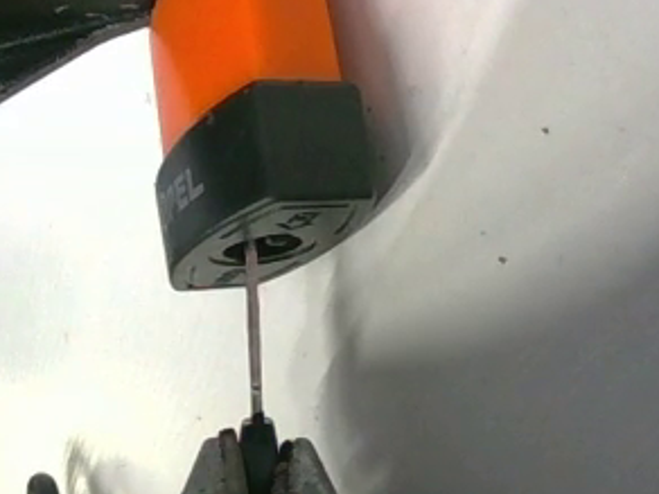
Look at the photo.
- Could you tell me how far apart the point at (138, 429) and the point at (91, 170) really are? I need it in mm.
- Roughly 64 millimeters
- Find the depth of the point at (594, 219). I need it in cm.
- Roughly 10.5 centimeters
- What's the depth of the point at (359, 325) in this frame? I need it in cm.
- Roughly 14.5 centimeters
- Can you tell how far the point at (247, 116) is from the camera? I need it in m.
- Roughly 0.125 meters
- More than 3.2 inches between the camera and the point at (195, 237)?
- Yes
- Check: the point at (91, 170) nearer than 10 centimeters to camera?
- No
